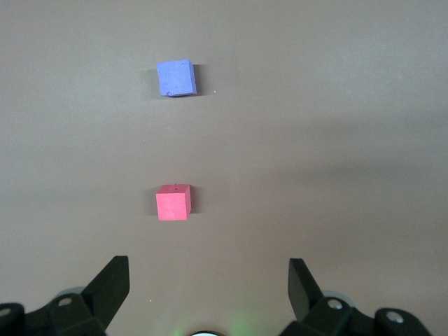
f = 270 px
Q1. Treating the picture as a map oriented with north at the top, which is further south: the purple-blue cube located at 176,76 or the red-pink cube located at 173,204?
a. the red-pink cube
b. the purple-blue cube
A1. a

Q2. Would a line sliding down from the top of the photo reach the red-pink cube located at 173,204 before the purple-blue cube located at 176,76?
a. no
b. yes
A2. a

